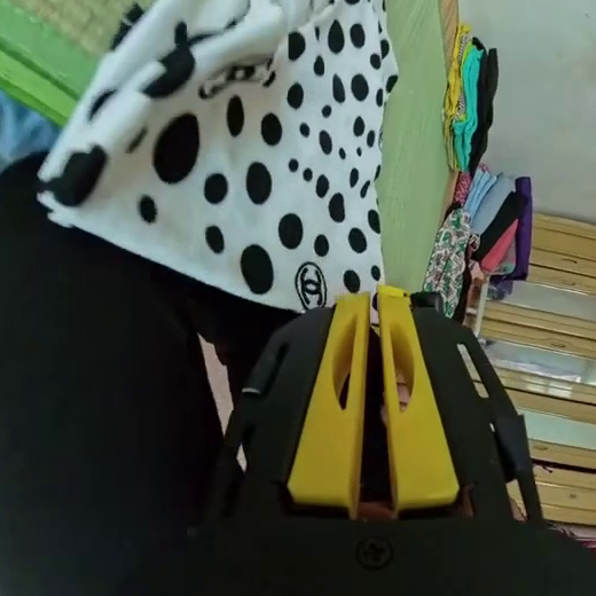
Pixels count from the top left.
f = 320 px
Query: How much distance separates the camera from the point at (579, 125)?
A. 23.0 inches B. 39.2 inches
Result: B
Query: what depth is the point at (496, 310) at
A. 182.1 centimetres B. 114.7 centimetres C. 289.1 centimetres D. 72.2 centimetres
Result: A
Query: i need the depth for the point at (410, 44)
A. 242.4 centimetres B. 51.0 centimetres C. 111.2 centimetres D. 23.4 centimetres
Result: B
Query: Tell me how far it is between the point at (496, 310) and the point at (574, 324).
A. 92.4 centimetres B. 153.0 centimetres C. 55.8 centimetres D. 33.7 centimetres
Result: C
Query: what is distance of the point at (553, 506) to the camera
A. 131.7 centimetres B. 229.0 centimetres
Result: A
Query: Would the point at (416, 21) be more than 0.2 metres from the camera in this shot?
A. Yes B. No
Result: A
